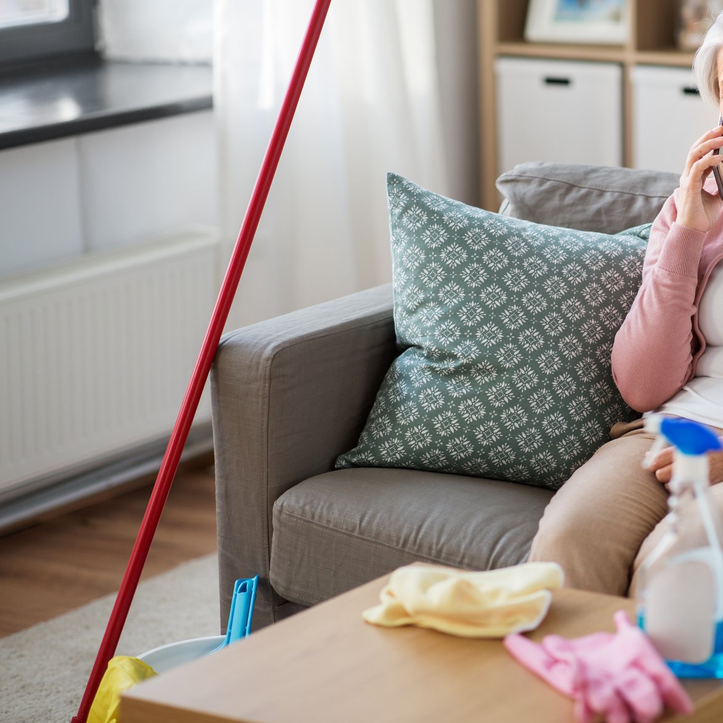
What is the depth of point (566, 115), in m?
6.442
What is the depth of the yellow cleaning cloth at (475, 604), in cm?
390.1
